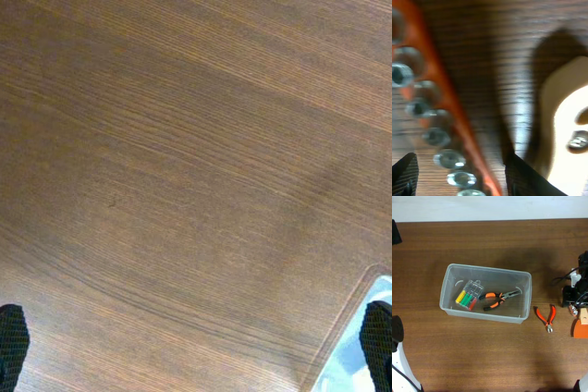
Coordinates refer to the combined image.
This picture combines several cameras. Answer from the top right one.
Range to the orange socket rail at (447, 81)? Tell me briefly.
Roughly 70 millimeters from the viewpoint.
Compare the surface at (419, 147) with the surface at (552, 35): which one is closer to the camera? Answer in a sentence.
It looks like the surface at (552, 35) is nearer.
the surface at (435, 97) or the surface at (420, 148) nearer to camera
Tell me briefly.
Going with the surface at (435, 97).
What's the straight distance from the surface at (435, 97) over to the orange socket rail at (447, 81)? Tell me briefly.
Estimated: 8 millimeters.
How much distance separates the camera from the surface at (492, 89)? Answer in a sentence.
It's 77 millimeters away.
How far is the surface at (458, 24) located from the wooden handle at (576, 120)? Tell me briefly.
Around 56 millimeters, point to point.
